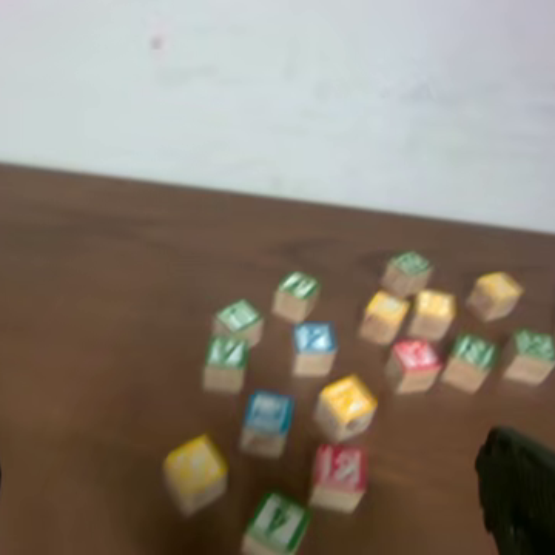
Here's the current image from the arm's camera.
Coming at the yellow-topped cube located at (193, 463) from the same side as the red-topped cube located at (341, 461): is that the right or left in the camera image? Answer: right
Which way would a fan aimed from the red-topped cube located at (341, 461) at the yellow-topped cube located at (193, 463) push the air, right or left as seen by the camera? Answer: left
